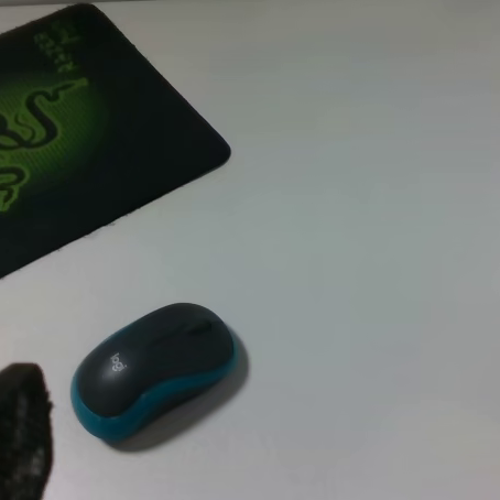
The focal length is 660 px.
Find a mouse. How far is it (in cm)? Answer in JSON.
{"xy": [177, 350], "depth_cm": 37.9}
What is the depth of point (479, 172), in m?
0.489
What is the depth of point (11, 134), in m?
0.547
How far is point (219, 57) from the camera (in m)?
0.599
